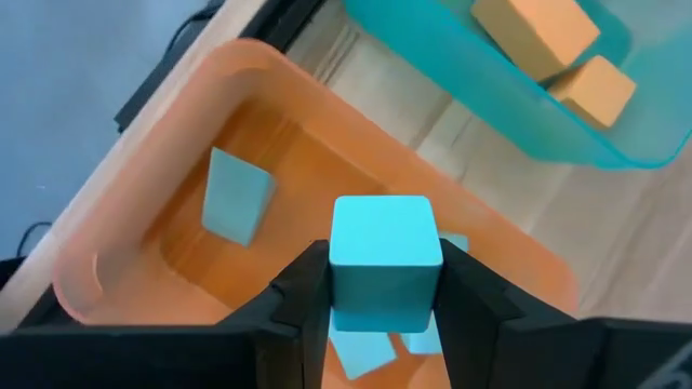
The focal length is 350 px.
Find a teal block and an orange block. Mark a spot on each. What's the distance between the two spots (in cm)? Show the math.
Teal block: pixel (363, 349), depth ≈ 18.6 cm
Orange block: pixel (595, 90), depth ≈ 18.8 cm
Gap across the image ≈ 18.8 cm
Depth gap = 18.8 - 18.6 = 0.2 cm
Straight-line distance = √(gap across the image² + depth gap²) = √(18.8² + 0.2²) = 18.8 cm
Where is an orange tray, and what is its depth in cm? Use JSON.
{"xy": [149, 271], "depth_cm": 18.5}
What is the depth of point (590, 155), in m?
0.17
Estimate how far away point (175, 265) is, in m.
0.20
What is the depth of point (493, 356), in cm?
6.3
